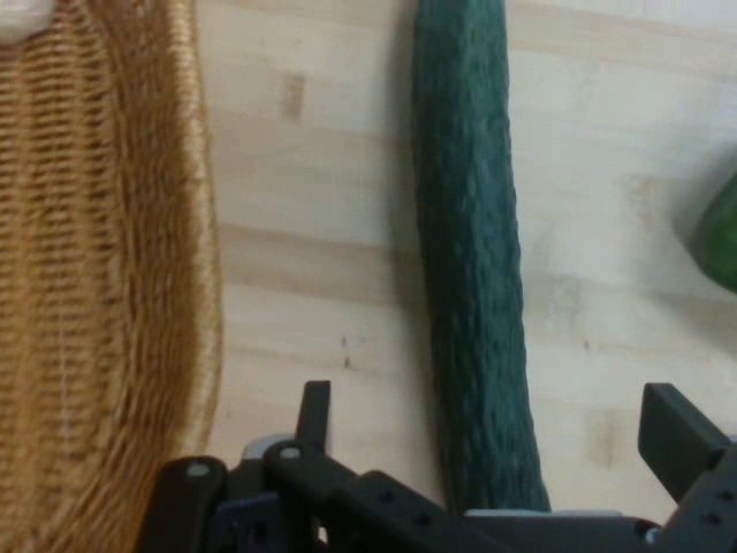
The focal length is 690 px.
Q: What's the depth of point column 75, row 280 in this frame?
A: 26.6 centimeters
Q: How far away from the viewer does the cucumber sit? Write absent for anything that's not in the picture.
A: 25.4 centimeters
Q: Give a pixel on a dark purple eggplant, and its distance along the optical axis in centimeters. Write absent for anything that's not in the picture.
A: absent
